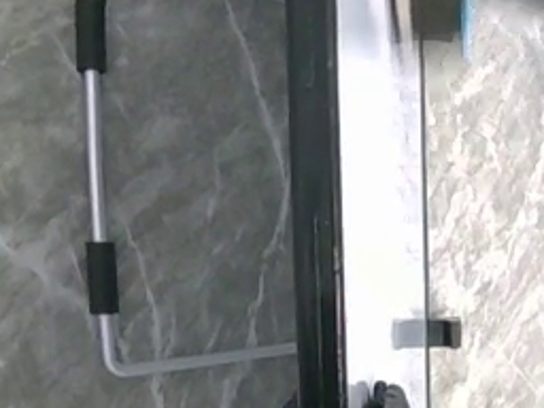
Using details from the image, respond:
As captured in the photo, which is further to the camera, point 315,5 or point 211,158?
point 211,158

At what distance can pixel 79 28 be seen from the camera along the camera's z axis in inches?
12.49

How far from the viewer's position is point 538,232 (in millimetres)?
476

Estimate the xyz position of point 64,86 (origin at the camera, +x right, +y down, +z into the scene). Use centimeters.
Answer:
(-7.2, -4.1, 31.3)

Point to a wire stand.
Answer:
(94, 168)

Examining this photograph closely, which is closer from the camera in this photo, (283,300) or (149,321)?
(149,321)

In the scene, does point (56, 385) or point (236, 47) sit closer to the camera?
point (56, 385)

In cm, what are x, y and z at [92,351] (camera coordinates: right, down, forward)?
(-6.5, 5.5, 31.1)

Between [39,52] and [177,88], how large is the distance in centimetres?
5.4

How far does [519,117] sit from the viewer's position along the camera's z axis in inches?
18.51

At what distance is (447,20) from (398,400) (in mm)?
119

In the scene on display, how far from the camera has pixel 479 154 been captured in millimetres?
447

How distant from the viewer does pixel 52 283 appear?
12.01 inches

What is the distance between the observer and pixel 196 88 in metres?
0.34

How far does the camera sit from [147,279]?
0.33 meters

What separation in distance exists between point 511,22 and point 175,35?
0.710 ft

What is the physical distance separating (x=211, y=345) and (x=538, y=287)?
8.83 inches

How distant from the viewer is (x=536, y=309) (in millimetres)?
471
